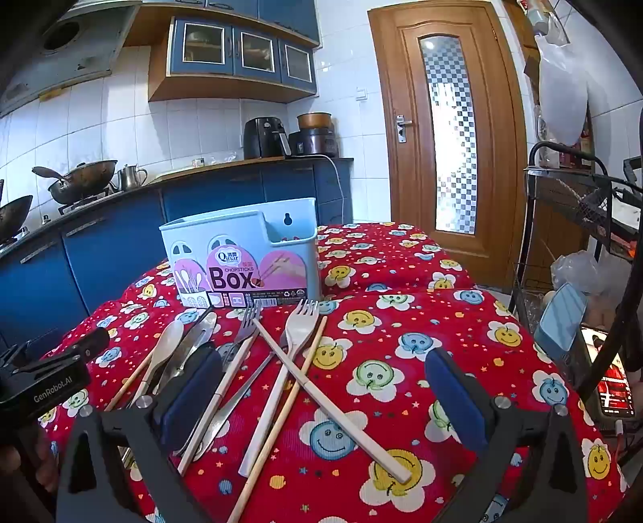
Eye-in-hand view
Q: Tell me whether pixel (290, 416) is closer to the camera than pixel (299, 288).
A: Yes.
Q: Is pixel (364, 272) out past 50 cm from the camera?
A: No.
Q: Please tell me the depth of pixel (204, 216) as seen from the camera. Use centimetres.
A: 29.7 cm.
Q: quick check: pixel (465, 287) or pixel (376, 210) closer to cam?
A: Pixel (465, 287).
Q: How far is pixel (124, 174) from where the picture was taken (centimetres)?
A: 79.3 cm.
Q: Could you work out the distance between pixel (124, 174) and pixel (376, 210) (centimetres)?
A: 151.7 cm.
